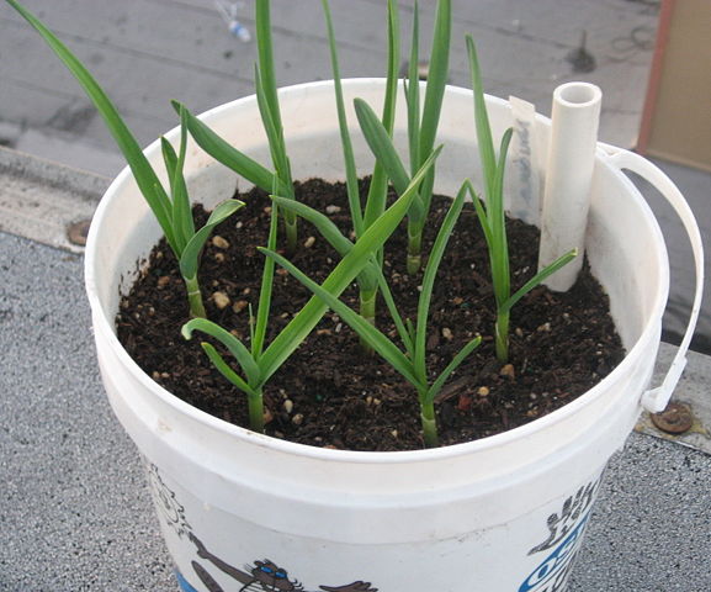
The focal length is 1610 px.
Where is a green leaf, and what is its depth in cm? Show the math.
Location: (341, 276)
Opposite edges: (263, 375), (440, 148)
Size in pixels = sqrt((440 - 263)^2 + (375 - 148)^2) = 288 px
Real size: about 14.9 cm
Depth = focal length * real size / size in pixels = 1610 * 14.9 / 288 = 83.3 cm
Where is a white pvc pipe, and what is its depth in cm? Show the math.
Location: (568, 179)
Opposite edges: (556, 290), (578, 83)
Size in pixels = sqrt((578 - 556)^2 + (290 - 83)^2) = 208 px
Real size: about 12.4 cm
Depth = focal length * real size / size in pixels = 1610 * 12.4 / 208 = 96.0 cm
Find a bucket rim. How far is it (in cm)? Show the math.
Location: (330, 453)
Opposite edges: (89, 295), (656, 334)
Size in pixels = sqrt((656 - 89)^2 + (334 - 295)^2) = 568 px
Real size: about 29.1 cm
Depth = focal length * real size / size in pixels = 1610 * 29.1 / 568 = 82.5 cm
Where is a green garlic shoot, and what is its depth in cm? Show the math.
Location: (497, 213)
Opposite edges: (470, 36), (507, 359)
Size in pixels = sqrt((507 - 470)^2 + (359 - 36)^2) = 325 px
Real size: about 18.5 cm
Depth = focal length * real size / size in pixels = 1610 * 18.5 / 325 = 91.6 cm
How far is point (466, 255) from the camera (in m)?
1.043
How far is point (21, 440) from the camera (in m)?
1.288
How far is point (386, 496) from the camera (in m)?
0.835
